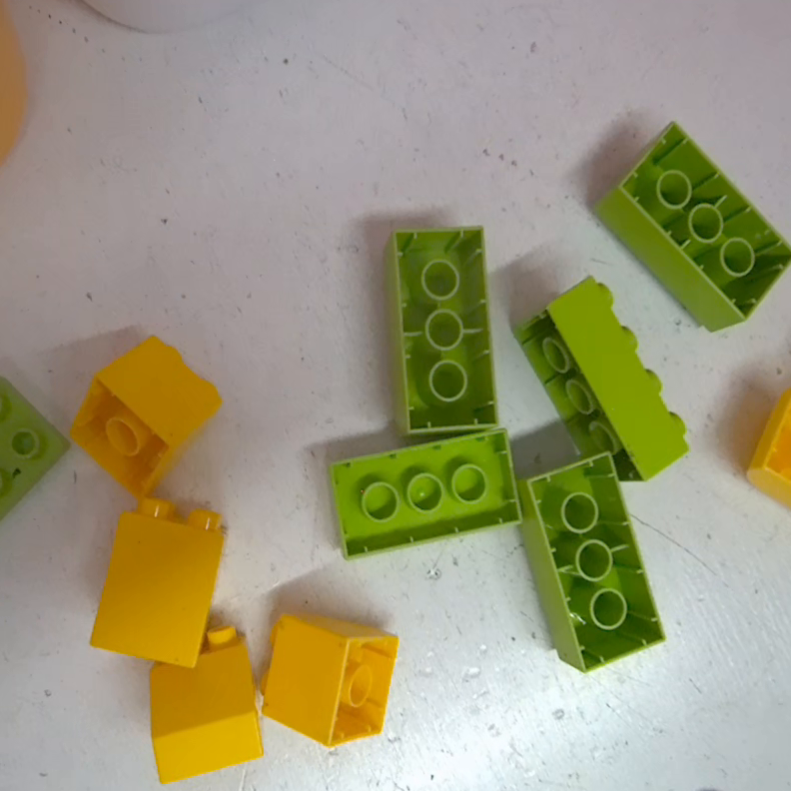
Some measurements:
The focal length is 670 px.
Question: A lid slides in horizontally and hides the yellow brick near (328, 680) only after hiding the green lego near (681, 214). From which side of the image does it enter: left or right?
Answer: right

Question: Which side edge of the image is the yellow brick near (328, 680) not nearer to than the green lego near (681, 214), right or left?
Answer: right

